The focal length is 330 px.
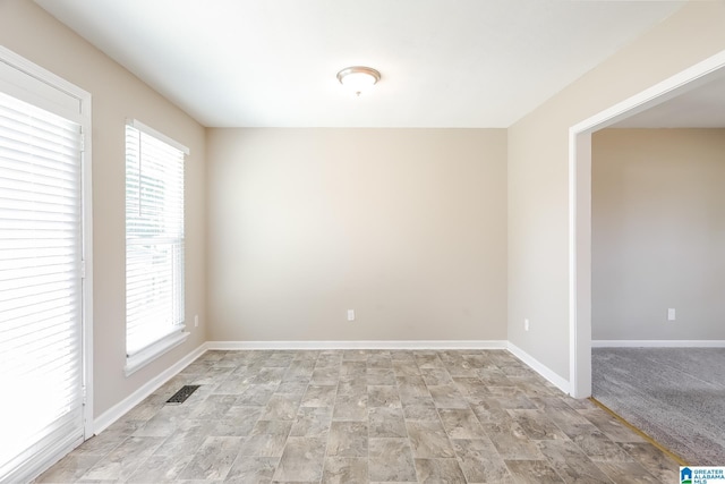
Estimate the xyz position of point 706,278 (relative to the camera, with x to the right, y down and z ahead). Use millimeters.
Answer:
(4175, 440, 3951)

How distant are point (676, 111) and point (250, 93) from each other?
431cm

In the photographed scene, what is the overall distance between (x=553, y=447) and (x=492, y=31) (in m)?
2.67

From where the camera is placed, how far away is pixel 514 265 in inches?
151

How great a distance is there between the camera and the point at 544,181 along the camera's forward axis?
10.5 ft

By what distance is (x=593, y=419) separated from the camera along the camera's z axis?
7.79ft

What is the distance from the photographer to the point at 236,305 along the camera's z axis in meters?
3.96

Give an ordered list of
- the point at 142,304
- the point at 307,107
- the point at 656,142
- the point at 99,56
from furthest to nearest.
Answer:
the point at 656,142, the point at 307,107, the point at 142,304, the point at 99,56

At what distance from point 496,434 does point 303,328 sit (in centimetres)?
243

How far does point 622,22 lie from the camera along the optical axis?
6.48 ft

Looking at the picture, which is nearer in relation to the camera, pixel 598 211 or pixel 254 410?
pixel 254 410

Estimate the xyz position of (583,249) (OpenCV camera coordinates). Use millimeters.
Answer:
(1844, 66, 2709)

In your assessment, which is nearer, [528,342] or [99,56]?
[99,56]

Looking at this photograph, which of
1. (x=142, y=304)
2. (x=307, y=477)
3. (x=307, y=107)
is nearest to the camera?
(x=307, y=477)

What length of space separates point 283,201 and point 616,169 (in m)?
4.10

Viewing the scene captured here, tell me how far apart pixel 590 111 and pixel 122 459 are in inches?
159

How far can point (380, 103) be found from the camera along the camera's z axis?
10.5ft

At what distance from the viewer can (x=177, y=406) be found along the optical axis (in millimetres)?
2611

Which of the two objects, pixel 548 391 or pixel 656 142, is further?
pixel 656 142

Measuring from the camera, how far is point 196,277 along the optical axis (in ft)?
12.3

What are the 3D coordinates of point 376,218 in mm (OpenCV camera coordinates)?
(173, -291, 3980)

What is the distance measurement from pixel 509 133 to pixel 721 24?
7.68 feet

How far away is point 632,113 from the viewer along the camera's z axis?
229cm
